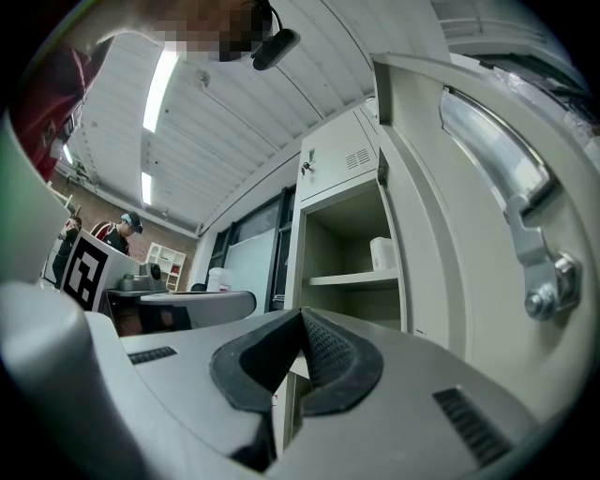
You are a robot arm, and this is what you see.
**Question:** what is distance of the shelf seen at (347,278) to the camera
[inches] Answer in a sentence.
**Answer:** From the lens, the shelf seen at (347,278) is about 13 in away.

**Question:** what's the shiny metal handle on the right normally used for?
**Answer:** opening and closing a door

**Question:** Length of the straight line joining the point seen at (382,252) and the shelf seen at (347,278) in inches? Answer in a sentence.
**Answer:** In the real scene, the point seen at (382,252) and the shelf seen at (347,278) are separated by 4 in, point to point.

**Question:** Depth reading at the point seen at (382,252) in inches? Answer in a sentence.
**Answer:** From the lens, the point seen at (382,252) is about 12 in away.

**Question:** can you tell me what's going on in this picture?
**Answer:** a fisheye view from a gripper with dark pads shows an open pale cabinet with shelves, in a room with ceiling lights and people in the background on the left.

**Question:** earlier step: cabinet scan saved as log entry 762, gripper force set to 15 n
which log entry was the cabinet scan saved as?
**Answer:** log entry 762

